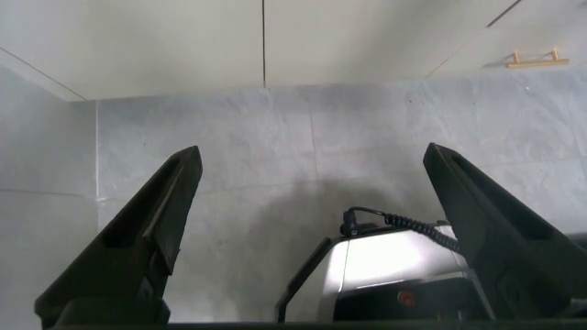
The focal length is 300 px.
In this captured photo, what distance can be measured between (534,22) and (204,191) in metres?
0.744

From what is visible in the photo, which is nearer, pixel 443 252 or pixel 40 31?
pixel 40 31

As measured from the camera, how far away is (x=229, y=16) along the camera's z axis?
1.304 feet

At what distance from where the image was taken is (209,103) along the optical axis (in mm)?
768

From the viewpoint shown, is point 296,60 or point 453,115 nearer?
point 296,60

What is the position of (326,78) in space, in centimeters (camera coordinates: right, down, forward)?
(7.2, -18.5, 62.6)

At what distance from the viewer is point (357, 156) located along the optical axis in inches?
31.18

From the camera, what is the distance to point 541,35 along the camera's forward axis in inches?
22.16

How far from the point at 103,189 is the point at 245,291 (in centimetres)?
42.1

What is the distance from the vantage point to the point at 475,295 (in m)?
0.547

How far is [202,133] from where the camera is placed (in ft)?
2.482

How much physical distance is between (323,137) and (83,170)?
569 millimetres

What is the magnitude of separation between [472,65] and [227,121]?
0.587 m

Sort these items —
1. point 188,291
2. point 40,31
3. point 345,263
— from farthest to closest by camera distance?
point 188,291 → point 345,263 → point 40,31

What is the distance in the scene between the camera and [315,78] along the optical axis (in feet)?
2.029

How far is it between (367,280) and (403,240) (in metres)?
0.097

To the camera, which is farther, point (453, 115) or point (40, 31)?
point (453, 115)

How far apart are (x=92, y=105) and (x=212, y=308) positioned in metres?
0.565

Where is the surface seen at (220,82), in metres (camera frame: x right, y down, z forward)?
(-0.141, -0.164, 0.585)

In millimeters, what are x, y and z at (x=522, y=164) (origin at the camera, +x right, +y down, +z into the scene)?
(669, -6, 863)

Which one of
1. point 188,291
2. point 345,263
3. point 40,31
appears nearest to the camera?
point 40,31

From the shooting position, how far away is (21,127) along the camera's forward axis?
498mm

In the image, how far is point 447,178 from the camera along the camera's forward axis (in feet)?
0.373
